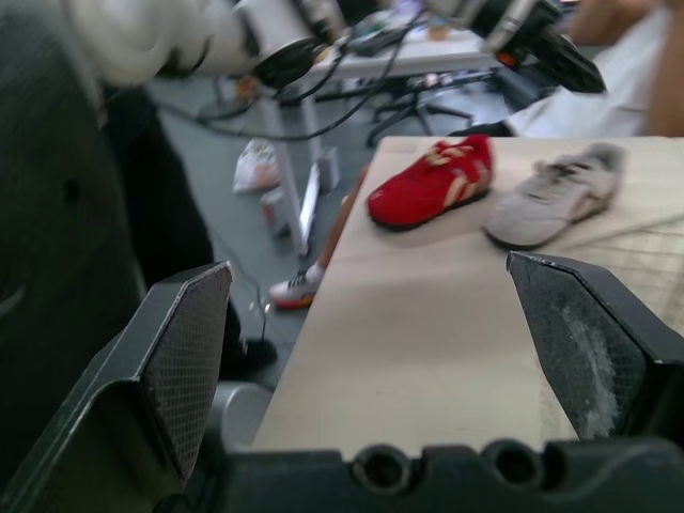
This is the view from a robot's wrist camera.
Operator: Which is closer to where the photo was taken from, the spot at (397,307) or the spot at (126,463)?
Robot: The spot at (126,463)
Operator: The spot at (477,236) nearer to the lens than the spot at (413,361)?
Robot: Nope
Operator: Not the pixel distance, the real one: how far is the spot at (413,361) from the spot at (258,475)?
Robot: 29 centimetres
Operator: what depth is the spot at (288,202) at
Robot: 152 centimetres
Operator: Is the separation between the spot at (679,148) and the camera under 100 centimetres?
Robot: Yep
